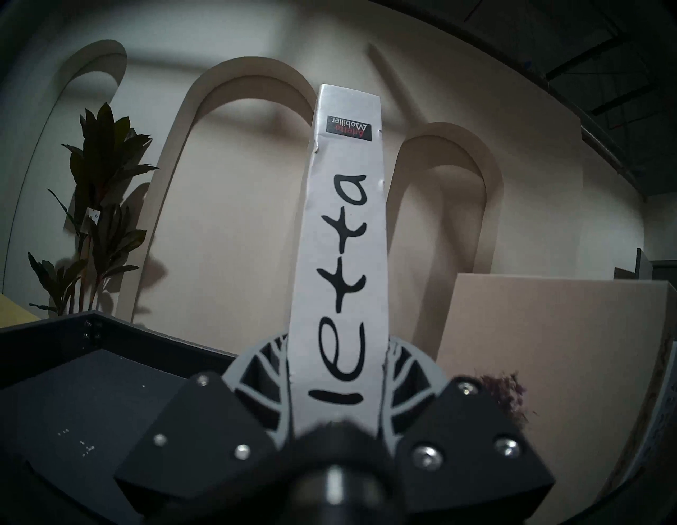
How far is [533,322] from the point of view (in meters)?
0.135

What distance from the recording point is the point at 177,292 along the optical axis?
4.829 feet

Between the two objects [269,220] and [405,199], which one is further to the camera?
[405,199]

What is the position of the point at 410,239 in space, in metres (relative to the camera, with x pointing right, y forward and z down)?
(0.500, 1.702, -0.160)

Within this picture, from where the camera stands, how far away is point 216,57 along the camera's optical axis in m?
1.338

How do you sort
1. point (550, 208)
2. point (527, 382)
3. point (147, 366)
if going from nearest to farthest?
point (527, 382) < point (147, 366) < point (550, 208)

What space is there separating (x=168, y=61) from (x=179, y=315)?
1.555 metres

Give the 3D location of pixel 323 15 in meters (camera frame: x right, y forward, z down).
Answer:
(-0.077, 1.447, -1.649)

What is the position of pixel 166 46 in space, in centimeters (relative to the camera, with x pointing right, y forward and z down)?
(-105.6, 128.3, -136.2)

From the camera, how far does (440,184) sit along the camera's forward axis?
1748 mm

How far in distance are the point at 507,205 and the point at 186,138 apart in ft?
6.965

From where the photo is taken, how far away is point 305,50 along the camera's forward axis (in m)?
1.425

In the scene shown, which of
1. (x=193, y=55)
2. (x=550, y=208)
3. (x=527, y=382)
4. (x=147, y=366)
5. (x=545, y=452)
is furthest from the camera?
(x=550, y=208)

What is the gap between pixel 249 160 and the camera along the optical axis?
1.550 metres

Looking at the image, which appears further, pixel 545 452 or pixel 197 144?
pixel 197 144

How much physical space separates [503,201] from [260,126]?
65.40 inches

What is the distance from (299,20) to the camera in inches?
56.00

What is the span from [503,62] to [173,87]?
2.440 meters

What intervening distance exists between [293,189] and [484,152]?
131.9cm

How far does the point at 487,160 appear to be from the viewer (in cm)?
167.4

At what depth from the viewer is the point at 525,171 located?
1644mm

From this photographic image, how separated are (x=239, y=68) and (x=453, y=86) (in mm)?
1410

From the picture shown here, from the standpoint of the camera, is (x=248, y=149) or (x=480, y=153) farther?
(x=480, y=153)
